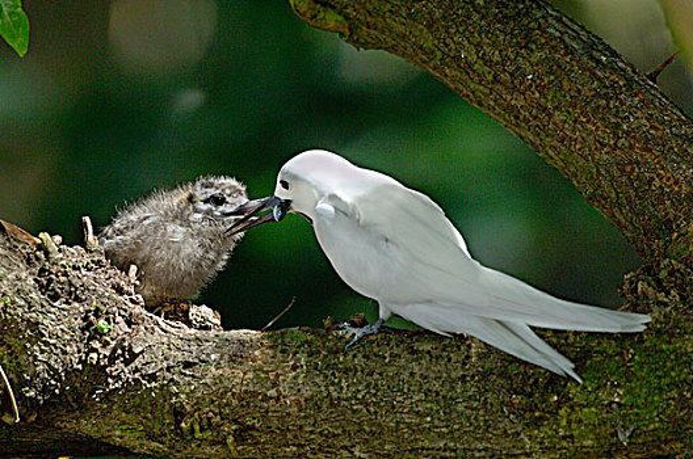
The longest side of the white tern is approximately 24.7 centimeters.
Looking through the camera, the white tern is about 75.0 centimeters away.
From the viewpoint of this photo, the gray chick is 96.2 centimeters away.
The estimated width of the white tern is 10.1 centimeters.
